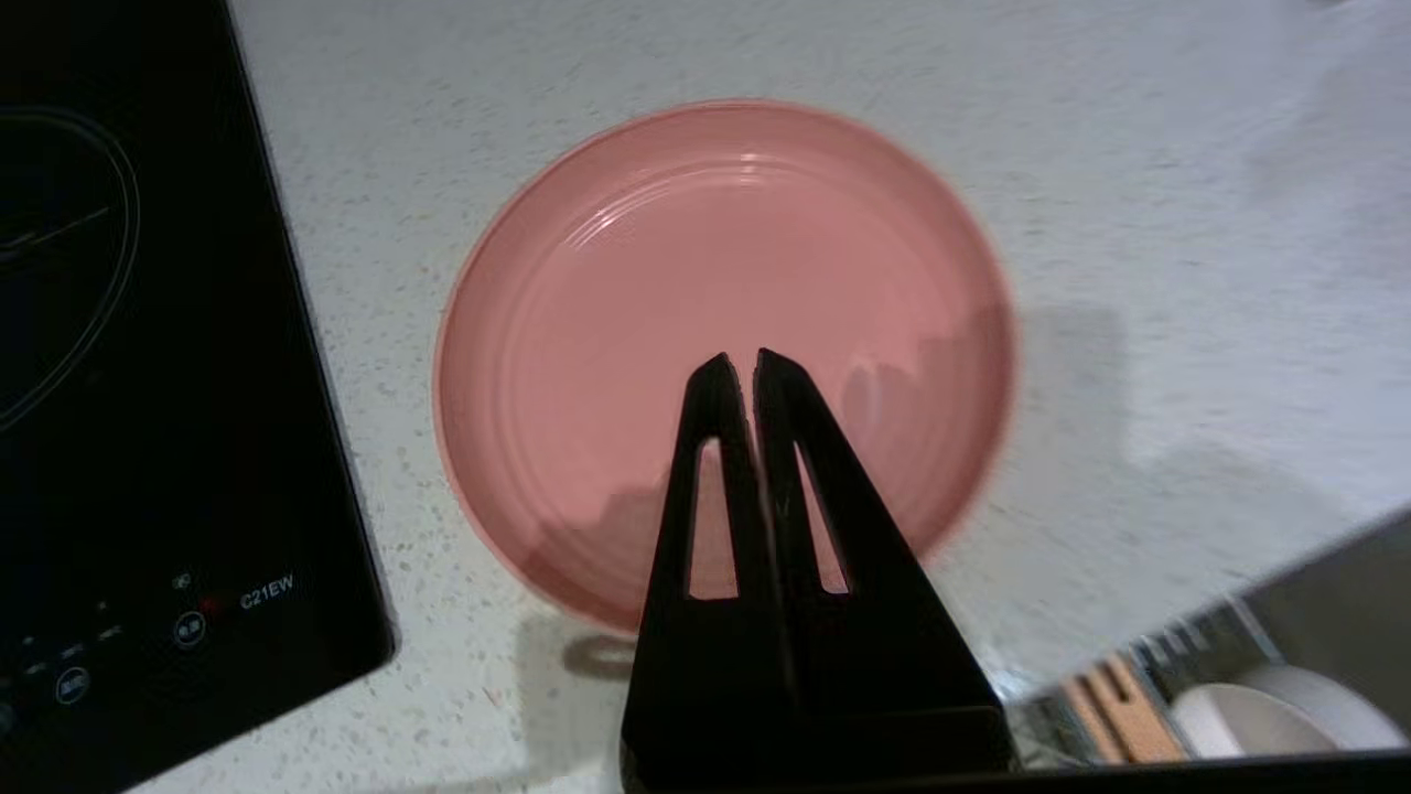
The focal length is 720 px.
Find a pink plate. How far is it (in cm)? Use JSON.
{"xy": [736, 229], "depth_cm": 27.6}
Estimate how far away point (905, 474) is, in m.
0.239
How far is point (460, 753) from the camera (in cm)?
23.9
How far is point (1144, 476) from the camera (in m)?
0.231
